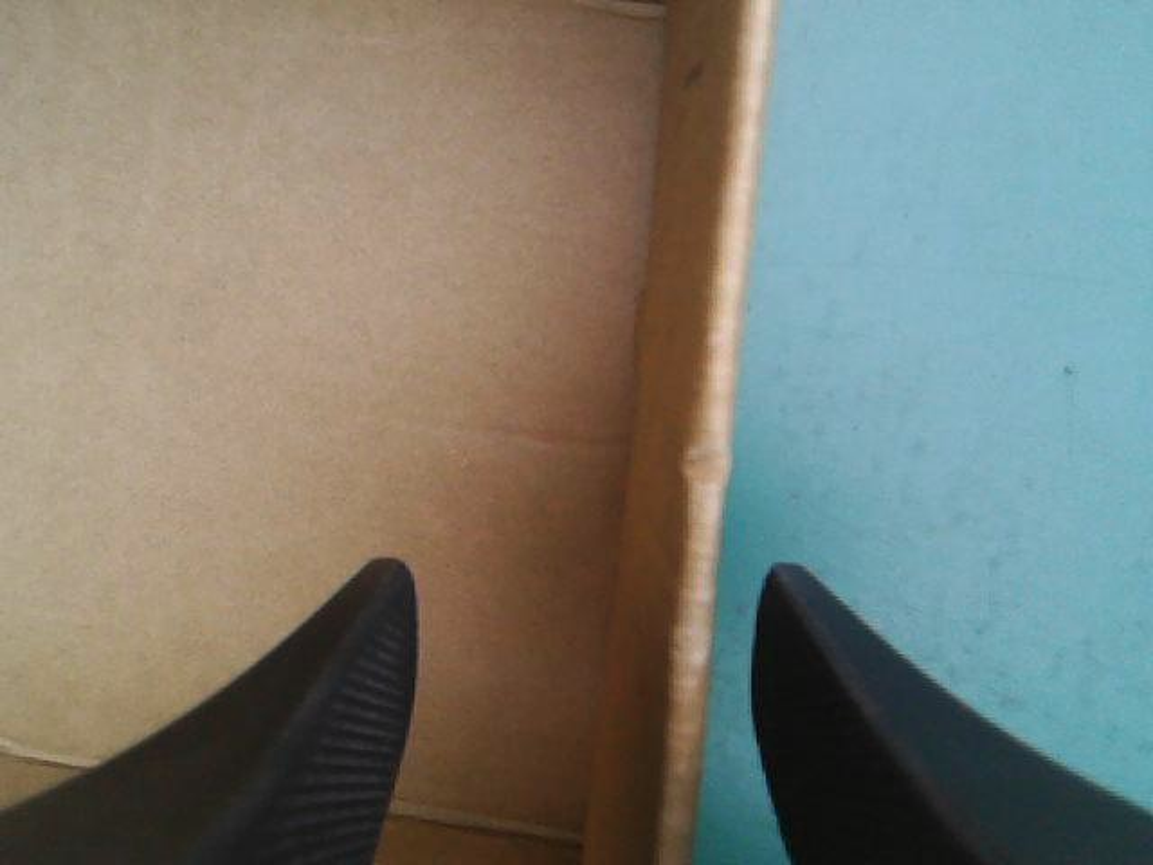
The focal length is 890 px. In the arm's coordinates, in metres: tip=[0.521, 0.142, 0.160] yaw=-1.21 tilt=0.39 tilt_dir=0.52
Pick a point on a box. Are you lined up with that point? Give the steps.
Box: at (370, 278)
Where the gripper would land: (598, 550)
Offset right in the image ≈ -0.050 m
Offset up in the image ≈ 0.056 m
Image right, in the arm's axes = (cos(yaw), sin(yaw)) = (cos(-1.21), sin(-1.21)) = (0.353, -0.936)
Image up, in the arm's axes = (-sin(yaw), cos(yaw)) = (0.936, 0.353)
Move = offset right × image right + offset up × image up = -0.050 × (0.353, -0.936) + 0.056 × (0.936, 0.353) = (0.035, 0.067) m
New position = tip + move = (0.521, 0.142) + (0.035, 0.067) = (0.556, 0.209) m
Distance to move = √(0.035² + 0.067²) = 0.076 m
Lined up (within 0.02 m)? 0.076 ≥ 0.02, so no
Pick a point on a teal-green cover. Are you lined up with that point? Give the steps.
Teal-green cover: at (946, 397)
Where the gripper would land: (598, 550)
Offset right in the image ≈ 0.071 m
Offset up in the image ≈ 0.034 m
Image right, in the arm's axes = (cos(yaw), sin(yaw)) = (cos(-1.21), sin(-1.21)) = (0.353, -0.936)
Image up, in the arm's axes = (-sin(yaw), cos(yaw)) = (0.936, 0.353)
Move = offset right × image right + offset up × image up = 0.071 × (0.353, -0.936) + 0.034 × (0.936, 0.353) = (0.057, -0.054) m
New position = tip + move = (0.521, 0.142) + (0.057, -0.054) = (0.578, 0.088) m
Distance to move = √(0.057² + (-0.054)²) = 0.079 m
Lined up (within 0.02 m)? 0.079 ≥ 0.02, so no
